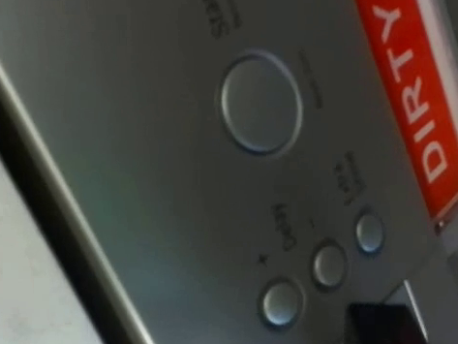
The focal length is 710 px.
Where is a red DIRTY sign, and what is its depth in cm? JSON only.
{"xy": [414, 80], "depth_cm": 21.0}
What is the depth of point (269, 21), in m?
0.157
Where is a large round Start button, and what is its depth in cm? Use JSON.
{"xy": [260, 103], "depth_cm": 15.5}
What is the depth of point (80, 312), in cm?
13.3
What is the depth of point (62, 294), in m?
0.130
